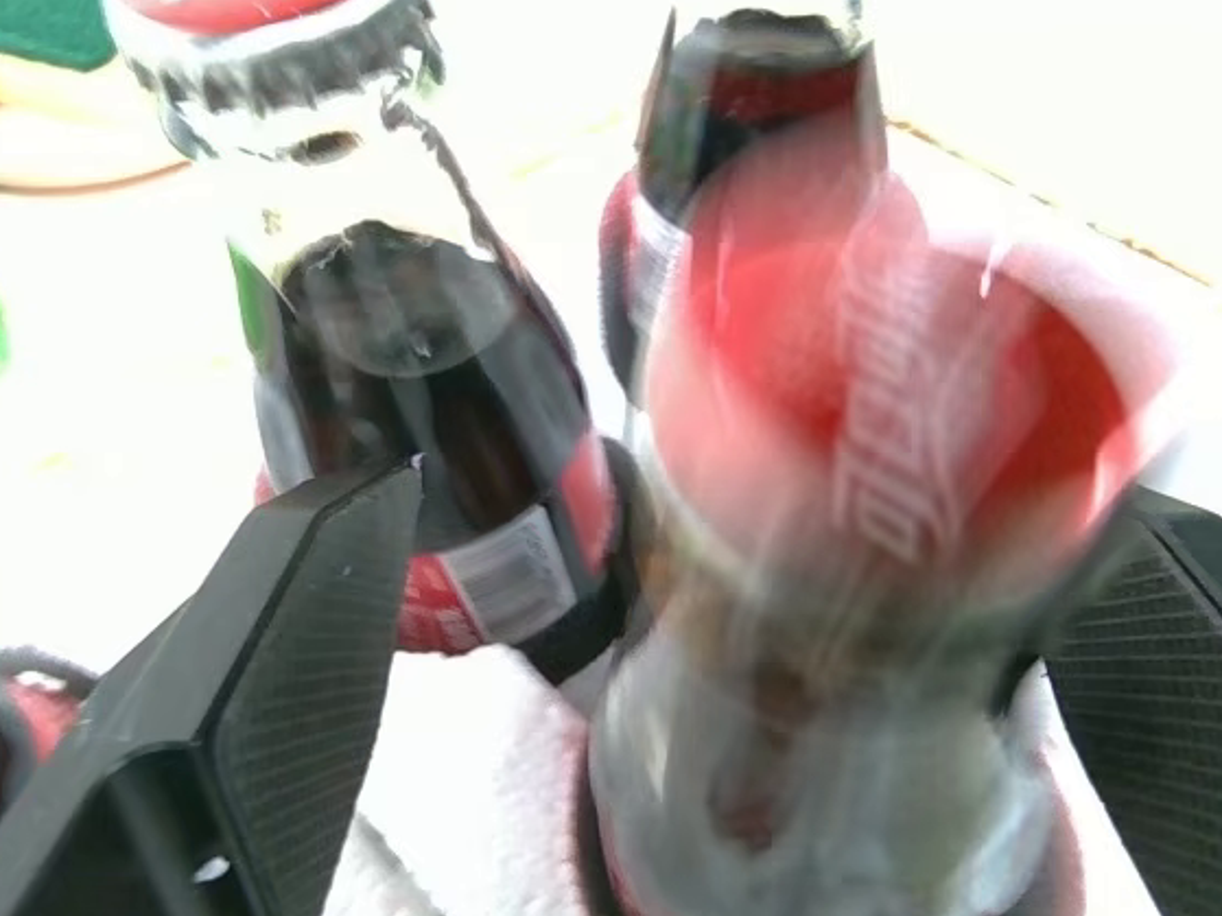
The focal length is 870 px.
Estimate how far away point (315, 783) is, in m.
0.07
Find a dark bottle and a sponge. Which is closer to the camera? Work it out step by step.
Dark bottle: at (274, 14), depth ≈ 8.0 cm
Sponge: at (36, 7), depth ≈ 35.0 cm
Comparison: 8.0 < 35.0
Closer: dark bottle
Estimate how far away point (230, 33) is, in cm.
7.9
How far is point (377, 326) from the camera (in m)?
0.11
